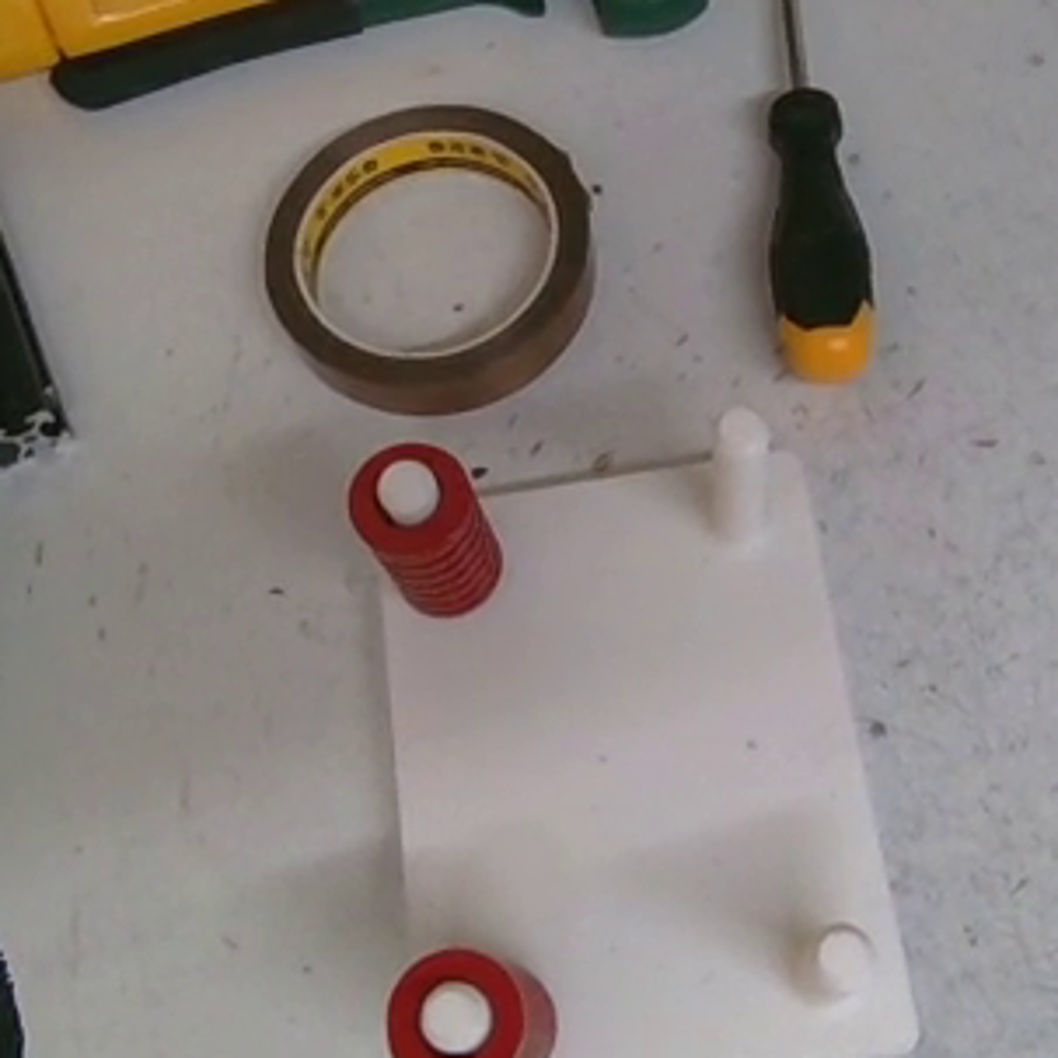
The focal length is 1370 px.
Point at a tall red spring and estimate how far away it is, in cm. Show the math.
Position in the image: (427, 532)
Opposite edges: (382, 562), (476, 495)
Apparent span = √((476 - 382)² + (562 - 495)²) = 115 px
Physical span ≈ 2.7 cm
Distance from the camera = focal length × physical span / apparent span = 1370 × 2.7 / 115 = 32.2 cm
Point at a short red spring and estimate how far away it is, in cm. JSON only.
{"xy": [466, 1028], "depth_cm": 27.9}
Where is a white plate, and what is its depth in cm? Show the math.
Position in the image: (633, 759)
Opposite edges: (400, 820), (855, 725)
Apparent span = √((855 - 400)² + (820 - 725)²) = 465 px
Physical span ≈ 11.9 cm
Distance from the camera = focal length × physical span / apparent span = 1370 × 11.9 / 465 = 35.1 cm
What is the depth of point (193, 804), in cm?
37.0
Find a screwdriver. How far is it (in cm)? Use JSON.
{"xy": [811, 267], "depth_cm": 38.6}
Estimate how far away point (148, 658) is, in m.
0.39
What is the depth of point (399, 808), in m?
0.36
